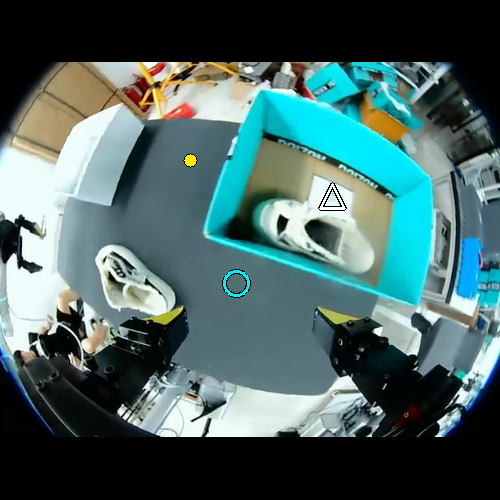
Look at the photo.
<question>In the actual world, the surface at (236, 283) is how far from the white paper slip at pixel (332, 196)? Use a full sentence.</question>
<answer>The estimated distance from the white paper slip at pixel (332, 196) to the surface at (236, 283) is 29.5 cm.</answer>
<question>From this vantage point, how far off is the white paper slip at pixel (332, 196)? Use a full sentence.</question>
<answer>The camera sees the white paper slip at pixel (332, 196) at a depth of 35.6 cm.</answer>
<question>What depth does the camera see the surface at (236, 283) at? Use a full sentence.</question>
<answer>From where the picture was taken, the surface at (236, 283) is about 36.6 cm away.</answer>
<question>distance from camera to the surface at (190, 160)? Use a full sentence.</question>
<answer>The surface at (190, 160) lies at roughly 37.2 cm from the camera.</answer>
